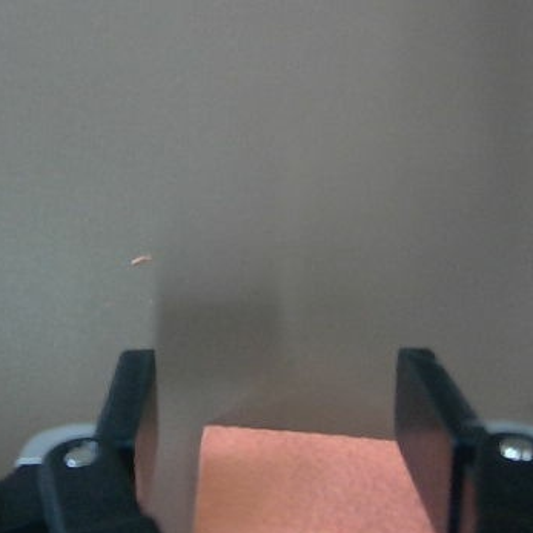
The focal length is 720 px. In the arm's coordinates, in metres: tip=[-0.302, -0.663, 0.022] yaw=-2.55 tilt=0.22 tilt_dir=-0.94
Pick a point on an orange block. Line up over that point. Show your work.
Orange block: at (314, 507)
Spot straight below the gripper: (274, 373)
Gap right in the image ≈ 0.005 m
Gap up in the image ≈ -0.014 m
Image right, in the arm's axes = (cos(yaw), sin(yaw)) = (cos(-2.55), sin(-2.55)) = (-0.830, -0.558)
Image up, in the arm's axes = (-sin(yaw), cos(yaw)) = (0.558, -0.830)
Move = gap right * image right + gap up * image up = 0.005 * (-0.830, -0.558) + (-0.014) * (0.558, -0.830) = (-0.012, 0.009) m
New position = tip + move = (-0.302, -0.663) + (-0.012, 0.009) = (-0.314, -0.654) m
Distance to move = sqrt((-0.012)^2 + 0.009^2) = 0.015 m
Already lined up (within 0.02 m)? 0.015 < 0.02, so yes
